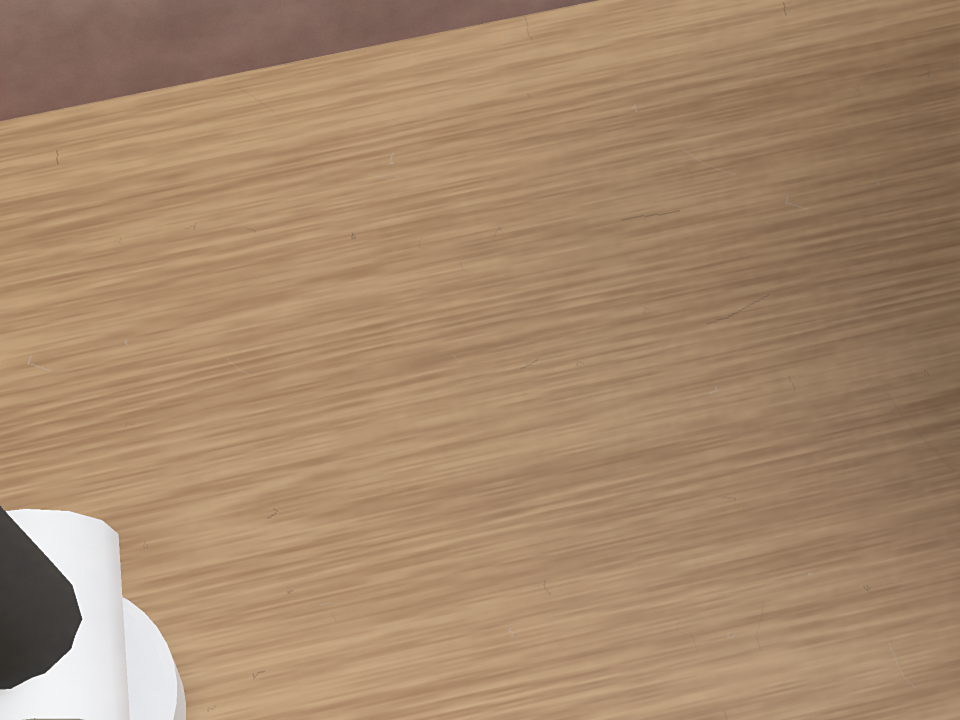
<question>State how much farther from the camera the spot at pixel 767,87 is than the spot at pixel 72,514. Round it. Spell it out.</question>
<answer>eight inches</answer>
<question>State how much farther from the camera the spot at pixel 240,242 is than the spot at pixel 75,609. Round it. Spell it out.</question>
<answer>eight inches</answer>
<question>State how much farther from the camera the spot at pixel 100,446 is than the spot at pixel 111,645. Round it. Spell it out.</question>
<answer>six inches</answer>
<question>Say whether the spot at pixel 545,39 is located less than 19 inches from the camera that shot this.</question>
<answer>no</answer>
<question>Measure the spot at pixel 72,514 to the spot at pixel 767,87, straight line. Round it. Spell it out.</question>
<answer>fourteen inches</answer>
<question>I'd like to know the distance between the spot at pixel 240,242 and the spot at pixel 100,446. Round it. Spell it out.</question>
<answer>four inches</answer>
